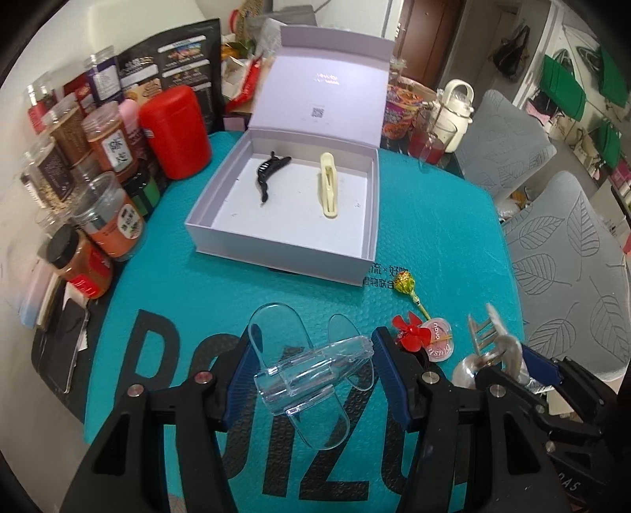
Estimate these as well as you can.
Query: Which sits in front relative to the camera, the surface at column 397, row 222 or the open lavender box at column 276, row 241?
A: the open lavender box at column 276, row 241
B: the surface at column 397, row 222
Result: A: the open lavender box at column 276, row 241
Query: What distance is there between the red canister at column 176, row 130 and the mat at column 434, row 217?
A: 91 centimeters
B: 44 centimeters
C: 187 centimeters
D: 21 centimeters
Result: B: 44 centimeters
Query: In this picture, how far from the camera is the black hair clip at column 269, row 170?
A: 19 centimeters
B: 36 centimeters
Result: B: 36 centimeters
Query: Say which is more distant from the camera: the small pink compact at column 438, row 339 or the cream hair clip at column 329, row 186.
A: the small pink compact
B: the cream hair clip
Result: B: the cream hair clip
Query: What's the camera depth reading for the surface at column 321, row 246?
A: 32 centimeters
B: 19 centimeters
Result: A: 32 centimeters
